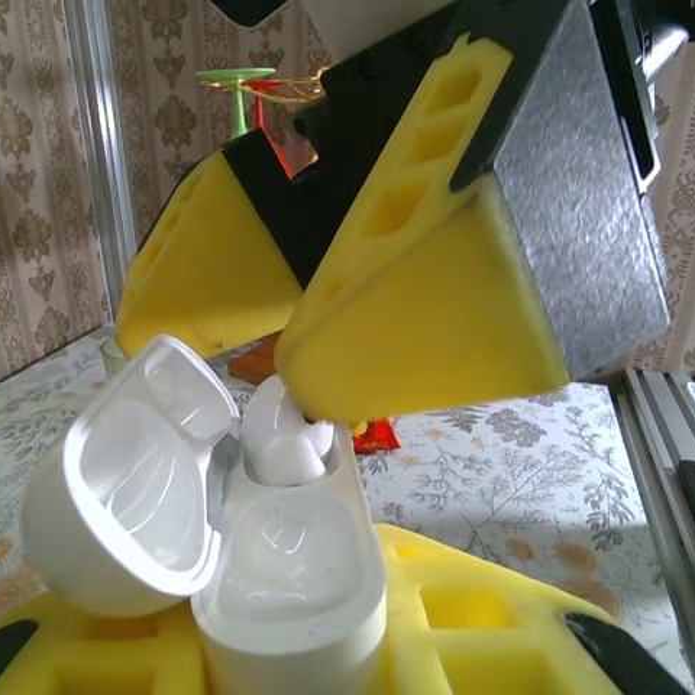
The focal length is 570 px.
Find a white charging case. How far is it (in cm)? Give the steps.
Pixel: (145, 514)
Endpoints: (70, 428), (384, 625)
Apparent span = sqrt((384 - 70)^2 + (625 - 428)^2) = 371 px
True span ≈ 3.9 cm
Depth = focal length * true span / apparent span = 570 * 3.9 / 371 = 6.0 cm
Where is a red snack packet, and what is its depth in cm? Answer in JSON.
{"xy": [380, 437], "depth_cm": 54.9}
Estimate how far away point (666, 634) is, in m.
0.352
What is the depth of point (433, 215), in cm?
7.2
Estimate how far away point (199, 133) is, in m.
0.781
